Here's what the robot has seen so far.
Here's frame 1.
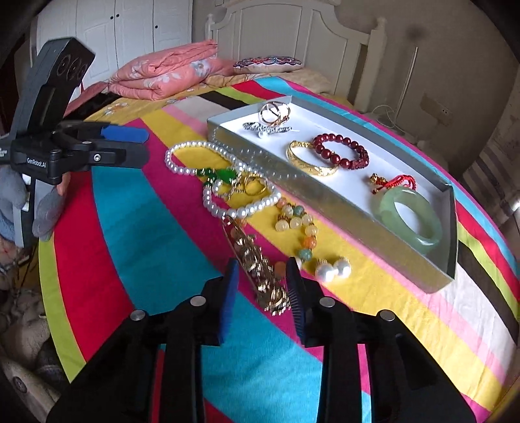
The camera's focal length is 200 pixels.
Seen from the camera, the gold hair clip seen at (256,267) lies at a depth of 0.124 metres.
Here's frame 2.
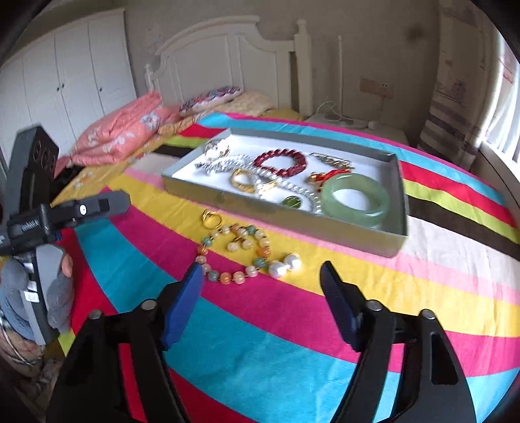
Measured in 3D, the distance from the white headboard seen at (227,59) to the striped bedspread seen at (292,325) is 1.360 metres.
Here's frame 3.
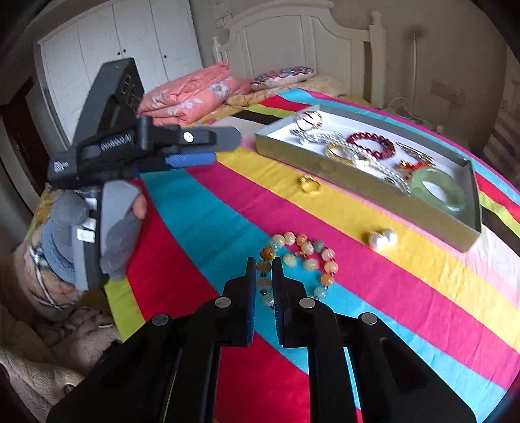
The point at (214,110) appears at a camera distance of 1.039 metres.
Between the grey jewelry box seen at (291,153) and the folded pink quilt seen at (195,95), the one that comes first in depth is the grey jewelry box.
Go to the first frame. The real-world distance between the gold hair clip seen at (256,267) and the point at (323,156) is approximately 0.144 metres.
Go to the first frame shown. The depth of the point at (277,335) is 0.103 metres.
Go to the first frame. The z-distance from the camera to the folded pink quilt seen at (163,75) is 0.726 metres.
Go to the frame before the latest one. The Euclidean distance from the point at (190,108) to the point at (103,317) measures 1.057 metres.
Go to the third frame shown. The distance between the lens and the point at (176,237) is 0.185 metres.
